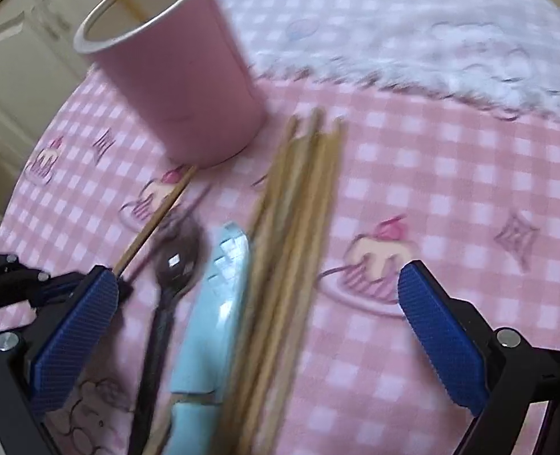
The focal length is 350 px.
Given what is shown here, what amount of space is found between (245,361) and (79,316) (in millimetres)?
98

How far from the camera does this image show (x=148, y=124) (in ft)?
0.633

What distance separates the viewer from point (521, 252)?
15.4 centimetres

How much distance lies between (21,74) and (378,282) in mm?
1199

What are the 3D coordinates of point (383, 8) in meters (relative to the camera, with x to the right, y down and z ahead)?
(0.090, -0.175, 0.241)

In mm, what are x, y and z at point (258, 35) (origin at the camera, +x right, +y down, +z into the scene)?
(-17, -160, 265)

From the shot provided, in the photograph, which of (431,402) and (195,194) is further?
(195,194)

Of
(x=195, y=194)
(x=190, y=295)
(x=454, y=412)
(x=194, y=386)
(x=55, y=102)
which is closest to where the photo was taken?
(x=454, y=412)

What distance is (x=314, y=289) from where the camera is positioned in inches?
7.02

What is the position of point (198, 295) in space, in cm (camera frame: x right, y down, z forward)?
(-4.2, 3.7, 18.2)

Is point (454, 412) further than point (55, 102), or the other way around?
point (55, 102)

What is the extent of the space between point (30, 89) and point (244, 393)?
3.936 feet

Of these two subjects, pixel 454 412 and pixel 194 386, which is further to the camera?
pixel 194 386

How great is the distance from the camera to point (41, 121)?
1.002m

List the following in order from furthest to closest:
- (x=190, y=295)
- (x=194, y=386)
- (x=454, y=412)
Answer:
(x=190, y=295) > (x=194, y=386) > (x=454, y=412)

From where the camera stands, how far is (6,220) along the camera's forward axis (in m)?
0.265

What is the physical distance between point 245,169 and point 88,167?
14.3cm

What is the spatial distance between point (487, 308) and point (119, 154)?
27.0 cm

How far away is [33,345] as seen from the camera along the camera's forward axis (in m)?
0.069

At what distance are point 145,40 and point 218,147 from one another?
8.8 centimetres

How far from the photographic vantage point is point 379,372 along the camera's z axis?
0.508 ft

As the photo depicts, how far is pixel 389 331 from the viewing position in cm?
16.1

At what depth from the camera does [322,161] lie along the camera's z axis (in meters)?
0.200
